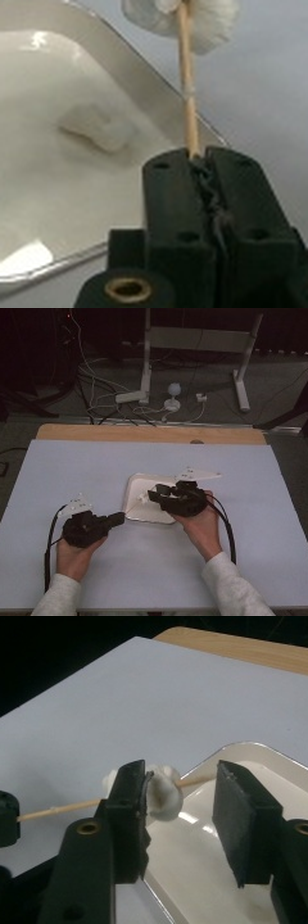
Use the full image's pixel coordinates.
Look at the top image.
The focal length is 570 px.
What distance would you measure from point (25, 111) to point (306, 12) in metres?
0.318

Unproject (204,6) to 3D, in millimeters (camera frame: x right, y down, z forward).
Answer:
(12, -36, 140)

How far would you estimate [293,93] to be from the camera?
371 millimetres

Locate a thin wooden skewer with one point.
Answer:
[185, 80]

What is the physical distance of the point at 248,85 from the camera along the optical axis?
35.6 cm

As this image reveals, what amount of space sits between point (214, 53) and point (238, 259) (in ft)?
0.988

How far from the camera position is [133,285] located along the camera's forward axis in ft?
0.241

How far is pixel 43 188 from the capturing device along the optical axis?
0.223 metres

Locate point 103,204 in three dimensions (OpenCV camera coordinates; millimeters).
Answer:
(-20, 20, 230)

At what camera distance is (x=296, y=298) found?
71mm

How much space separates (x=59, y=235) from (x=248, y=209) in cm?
13.3

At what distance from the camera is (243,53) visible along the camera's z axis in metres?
0.383

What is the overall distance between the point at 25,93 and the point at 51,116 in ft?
0.060

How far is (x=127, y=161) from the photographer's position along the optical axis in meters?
0.255

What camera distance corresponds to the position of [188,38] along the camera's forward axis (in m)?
0.147
